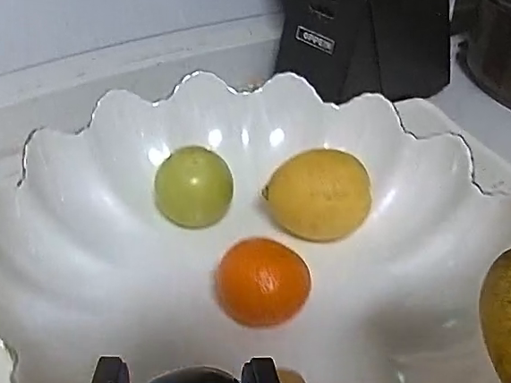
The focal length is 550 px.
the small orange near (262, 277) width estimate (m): 0.047
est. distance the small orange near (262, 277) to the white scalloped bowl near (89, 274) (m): 0.103
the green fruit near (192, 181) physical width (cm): 4.7
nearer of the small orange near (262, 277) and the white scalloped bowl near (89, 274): small orange
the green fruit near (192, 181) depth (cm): 32.1
